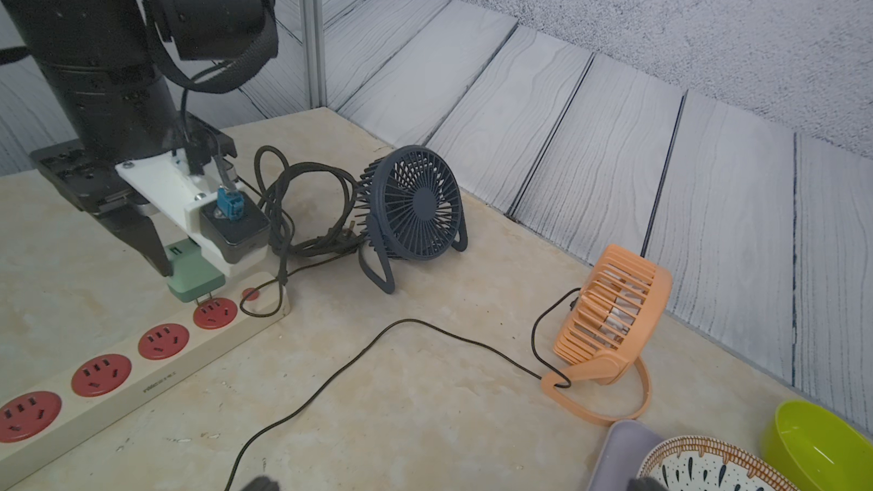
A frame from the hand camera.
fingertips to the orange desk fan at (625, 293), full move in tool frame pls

Right by 15.2 cm, down by 7.6 cm and forward by 22.9 cm

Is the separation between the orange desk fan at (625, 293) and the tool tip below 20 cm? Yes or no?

No

